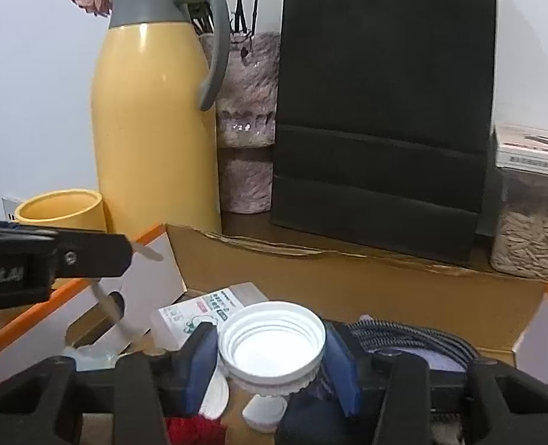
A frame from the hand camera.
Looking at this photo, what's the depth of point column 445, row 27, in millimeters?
About 391 millimeters
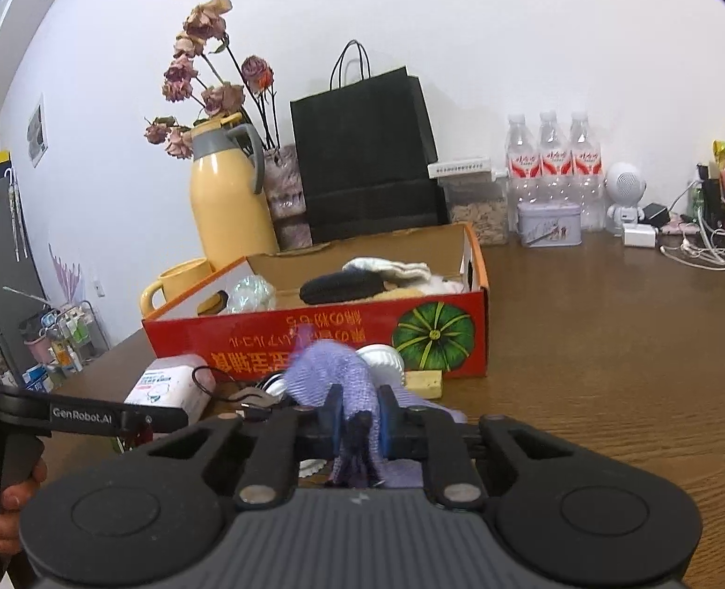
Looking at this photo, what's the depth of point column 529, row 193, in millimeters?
About 557 millimeters
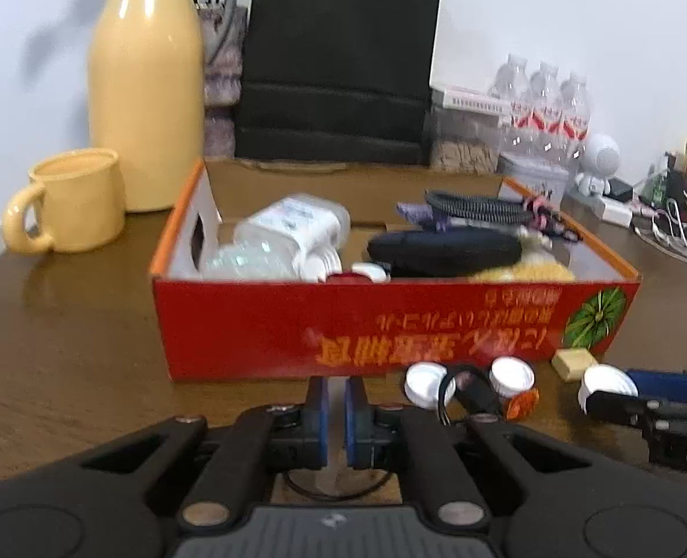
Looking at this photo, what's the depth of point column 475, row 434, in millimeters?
About 88 millimeters
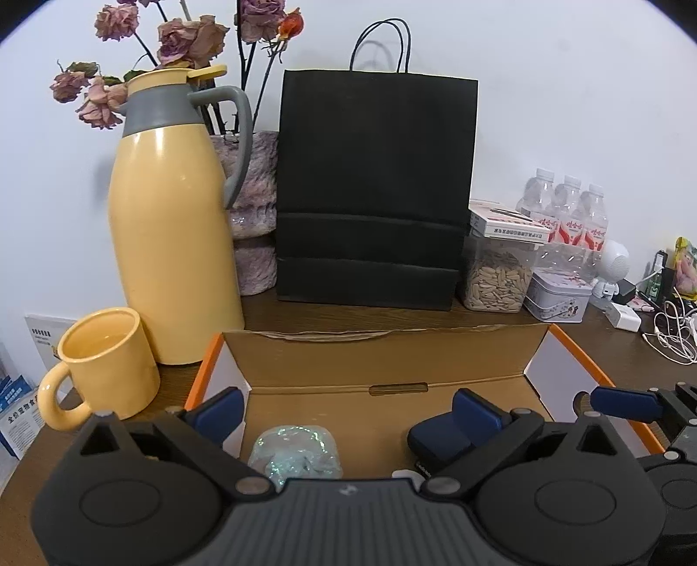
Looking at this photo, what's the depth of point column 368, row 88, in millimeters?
About 331 millimeters
